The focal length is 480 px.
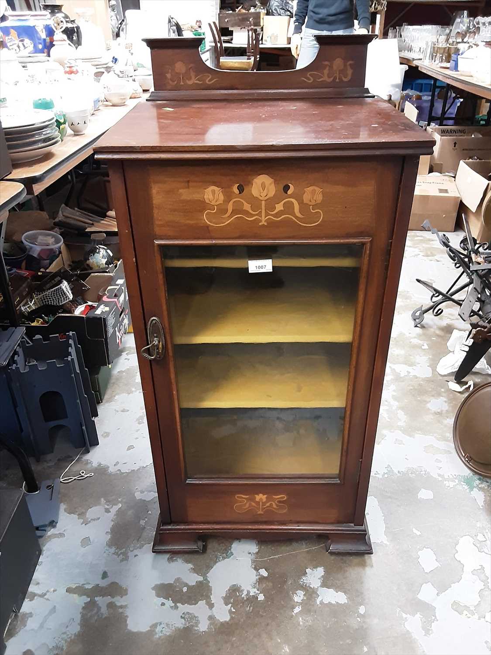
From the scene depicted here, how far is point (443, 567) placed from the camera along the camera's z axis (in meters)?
1.33

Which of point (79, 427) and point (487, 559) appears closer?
point (487, 559)

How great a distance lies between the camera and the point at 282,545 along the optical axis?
55.1 inches

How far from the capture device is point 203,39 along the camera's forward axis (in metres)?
1.24

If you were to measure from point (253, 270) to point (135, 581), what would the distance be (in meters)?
0.92

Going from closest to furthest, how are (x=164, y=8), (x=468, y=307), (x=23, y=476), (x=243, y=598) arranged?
(x=243, y=598) < (x=23, y=476) < (x=468, y=307) < (x=164, y=8)

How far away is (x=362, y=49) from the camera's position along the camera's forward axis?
116cm

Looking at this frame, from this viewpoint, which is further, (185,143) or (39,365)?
(39,365)

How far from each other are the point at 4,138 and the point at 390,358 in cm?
169

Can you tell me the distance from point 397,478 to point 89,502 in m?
1.00

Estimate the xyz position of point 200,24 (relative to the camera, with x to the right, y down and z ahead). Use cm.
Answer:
(-48, -324, 514)

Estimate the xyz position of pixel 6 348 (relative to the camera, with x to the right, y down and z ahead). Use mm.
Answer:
(-737, 64, 1483)

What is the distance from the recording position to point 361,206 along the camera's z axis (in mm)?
896

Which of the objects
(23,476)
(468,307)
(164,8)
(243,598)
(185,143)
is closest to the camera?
(185,143)

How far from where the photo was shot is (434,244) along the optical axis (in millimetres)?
3160

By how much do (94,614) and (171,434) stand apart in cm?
51

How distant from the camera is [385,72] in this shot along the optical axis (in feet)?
12.6

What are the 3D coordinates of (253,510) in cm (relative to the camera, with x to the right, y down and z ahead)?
(2, 51, 135)

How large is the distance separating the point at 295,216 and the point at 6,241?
1.66 meters

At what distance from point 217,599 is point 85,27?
2.54 m

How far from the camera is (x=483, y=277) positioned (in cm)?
200

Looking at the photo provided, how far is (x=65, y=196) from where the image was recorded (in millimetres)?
3369

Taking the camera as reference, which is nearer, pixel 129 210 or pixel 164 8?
pixel 129 210
